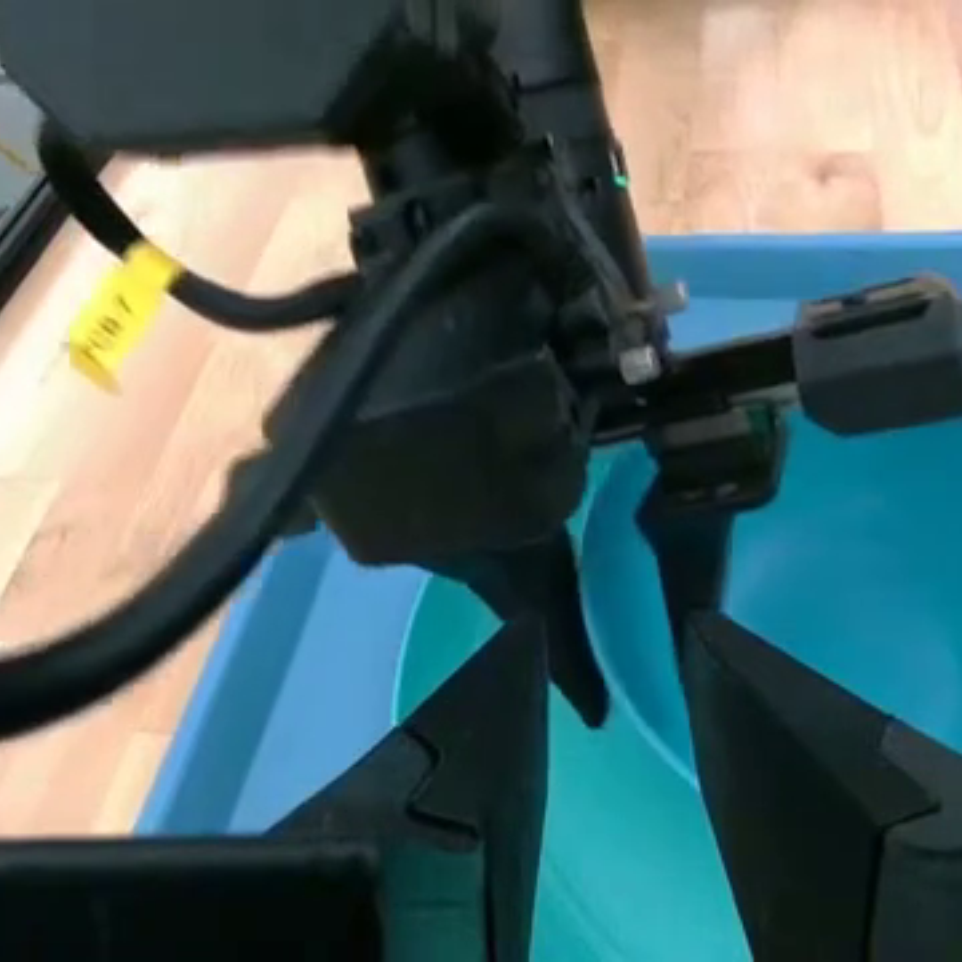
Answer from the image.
forward distance from the jaw tips along the approach axis to the yellow tag at x=113, y=308: 4 in
the yellow tag at x=113, y=308 L/R of the jaws: left
